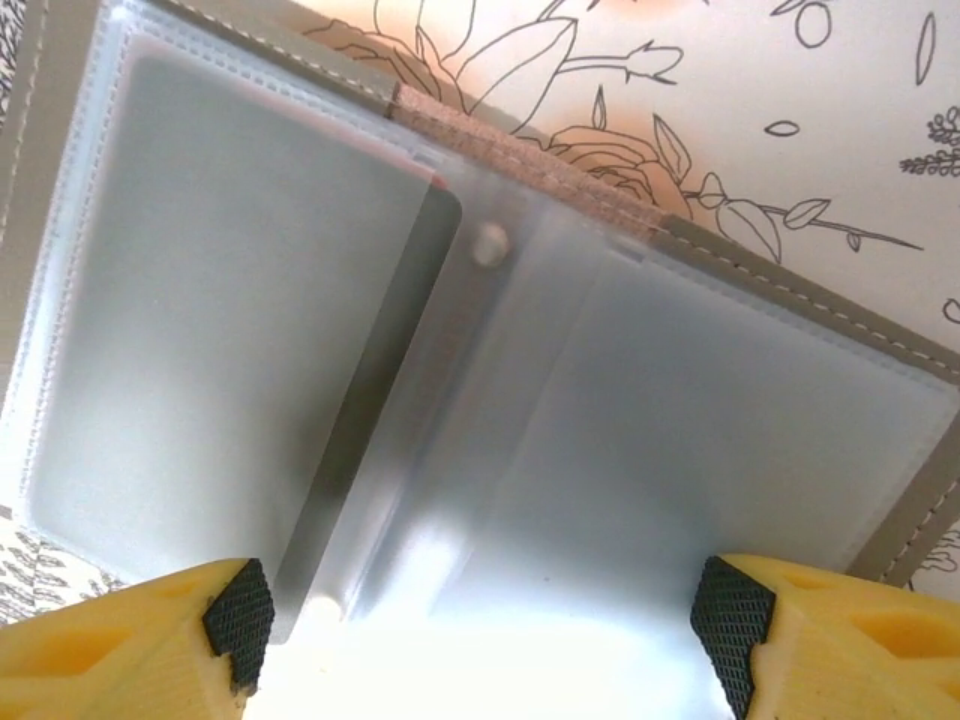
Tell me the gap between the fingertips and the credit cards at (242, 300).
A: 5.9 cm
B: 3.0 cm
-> A
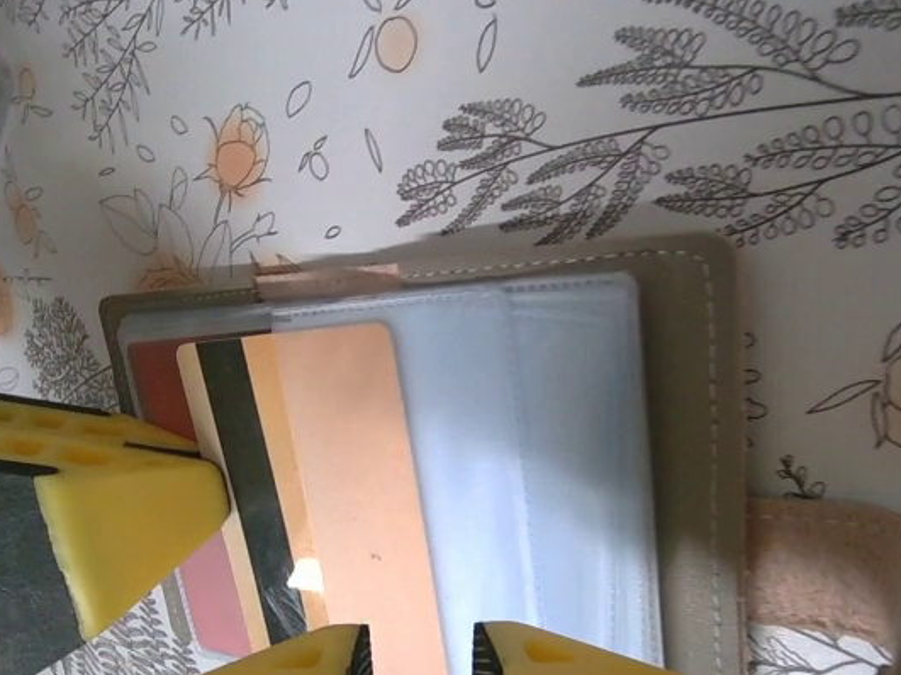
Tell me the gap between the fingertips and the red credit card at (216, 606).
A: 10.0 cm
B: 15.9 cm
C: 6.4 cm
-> A
